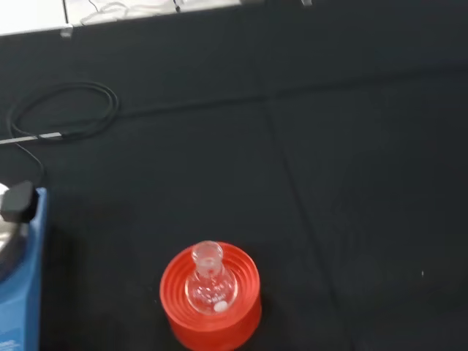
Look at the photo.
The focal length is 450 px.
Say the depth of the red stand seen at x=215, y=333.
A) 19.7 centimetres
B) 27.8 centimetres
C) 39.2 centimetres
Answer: C) 39.2 centimetres
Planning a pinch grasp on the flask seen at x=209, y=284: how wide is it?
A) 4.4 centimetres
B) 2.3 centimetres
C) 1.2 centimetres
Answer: A) 4.4 centimetres
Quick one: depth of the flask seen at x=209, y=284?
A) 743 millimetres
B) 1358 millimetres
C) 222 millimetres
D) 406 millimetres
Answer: D) 406 millimetres
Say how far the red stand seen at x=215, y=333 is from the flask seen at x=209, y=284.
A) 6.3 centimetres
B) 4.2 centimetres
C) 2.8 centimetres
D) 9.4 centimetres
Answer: B) 4.2 centimetres
